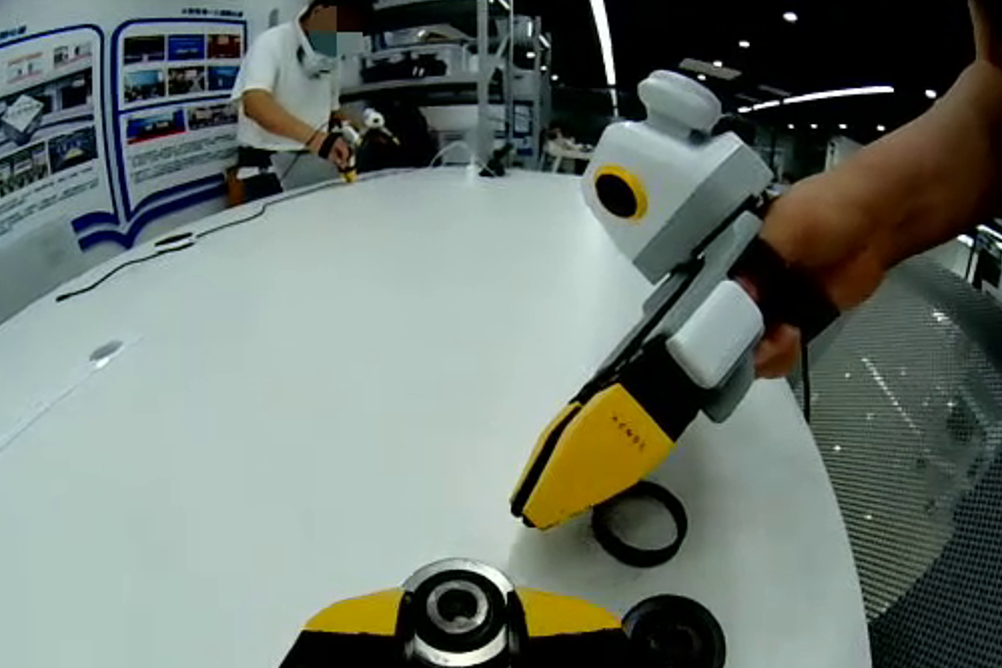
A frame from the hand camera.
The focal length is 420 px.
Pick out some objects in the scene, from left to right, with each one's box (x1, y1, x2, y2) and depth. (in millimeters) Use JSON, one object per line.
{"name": "white storage bin", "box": [341, 56, 363, 90], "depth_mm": 1967}
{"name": "white storage bin", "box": [413, 44, 475, 76], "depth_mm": 1850}
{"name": "white storage bin", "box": [421, 104, 505, 132], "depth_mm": 2253}
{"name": "white storage bin", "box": [511, 68, 539, 96], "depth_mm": 2645}
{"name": "metal shelving rack", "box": [511, 16, 551, 169], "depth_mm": 2527}
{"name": "black ring", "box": [591, 481, 689, 568], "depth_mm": 161}

